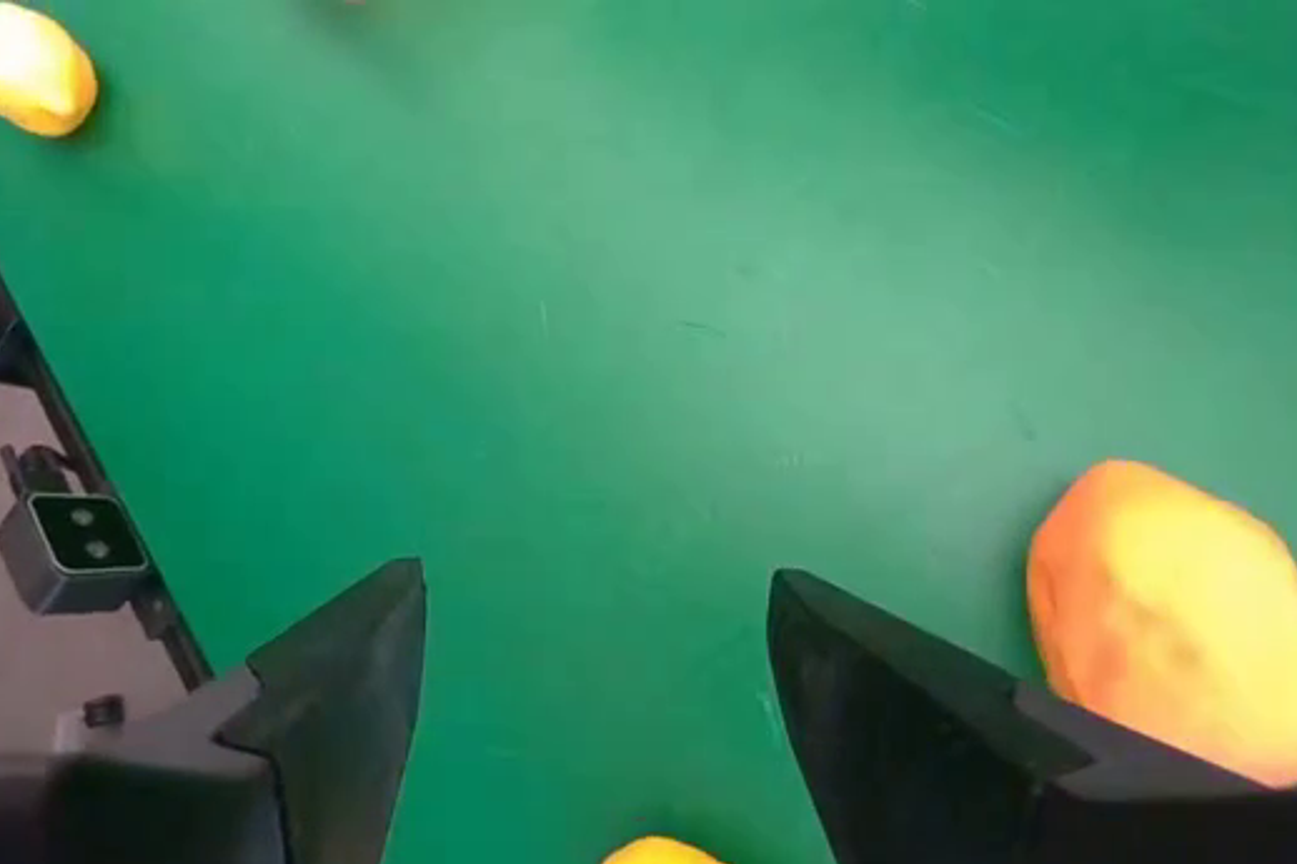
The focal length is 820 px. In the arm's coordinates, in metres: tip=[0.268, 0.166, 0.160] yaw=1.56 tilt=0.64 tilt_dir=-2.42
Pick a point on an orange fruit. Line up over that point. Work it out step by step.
Orange fruit: pixel (1180, 634)
Spot straight below the gripper: (795, 563)
Error right in the image ≈ 0.086 m
Error up in the image ≈ -0.013 m
Image right, in the arm's axes = (cos(yaw), sin(yaw)) = (cos(1.56), sin(1.56)) = (0.011, 1.000)
Image up, in the arm's axes = (-sin(yaw), cos(yaw)) = (-1.000, 0.011)
Move = error right * image right + error up * image up = 0.086 * (0.011, 1.000) + (-0.013) * (-1.000, 0.011) = (0.014, 0.086) m
Goal = tip + move = (0.268, 0.166) + (0.014, 0.086) = (0.282, 0.252) m
Length of the move = sqrt(0.014^2 + 0.086^2) = 0.087 m
Lined up already (within 0.02 m)? 0.087 >= 0.02, so no
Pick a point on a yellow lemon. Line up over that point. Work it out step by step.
Yellow lemon: pixel (28, 73)
Spot straight below the gripper: (795, 563)
Error right in the image ≈ -0.336 m
Error up in the image ≈ 0.225 m
Image right, in the arm's axes = (cos(yaw), sin(yaw)) = (cos(1.56), sin(1.56)) = (0.011, 1.000)
Image up, in the arm's axes = (-sin(yaw), cos(yaw)) = (-1.000, 0.011)
Move = error right * image right + error up * image up = -0.336 * (0.011, 1.000) + 0.225 * (-1.000, 0.011) = (-0.229, -0.334) m
Goal = tip + move = (0.268, 0.166) + (-0.229, -0.334) = (0.039, -0.168) m
Length of the move = sqrt((-0.229)^2 + (-0.334)^2) = 0.405 m
Lined up already (within 0.02 m)? 0.405 >= 0.02, so no
